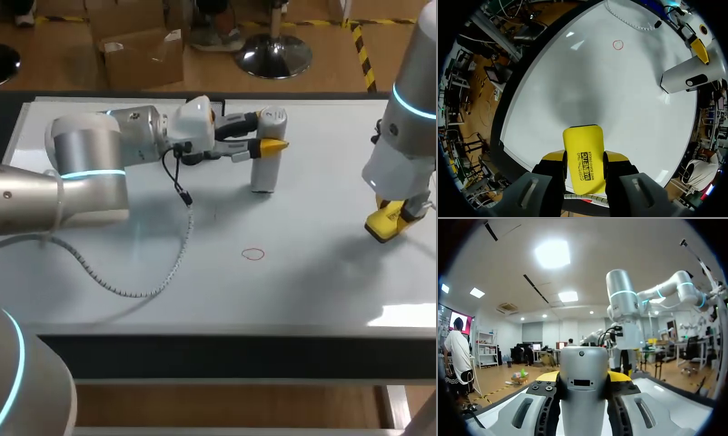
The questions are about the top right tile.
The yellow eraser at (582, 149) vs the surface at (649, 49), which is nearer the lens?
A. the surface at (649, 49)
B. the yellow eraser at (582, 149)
B. the yellow eraser at (582, 149)
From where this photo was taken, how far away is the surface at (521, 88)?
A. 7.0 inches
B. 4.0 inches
A. 7.0 inches
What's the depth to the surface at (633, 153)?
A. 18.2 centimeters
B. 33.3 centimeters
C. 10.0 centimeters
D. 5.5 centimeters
A. 18.2 centimeters
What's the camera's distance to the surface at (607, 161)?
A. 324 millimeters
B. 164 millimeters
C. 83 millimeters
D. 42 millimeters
C. 83 millimeters
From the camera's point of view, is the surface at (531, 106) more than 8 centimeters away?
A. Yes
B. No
A. Yes
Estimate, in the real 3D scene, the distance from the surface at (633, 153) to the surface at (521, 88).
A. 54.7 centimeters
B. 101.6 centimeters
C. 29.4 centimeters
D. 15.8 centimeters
C. 29.4 centimeters
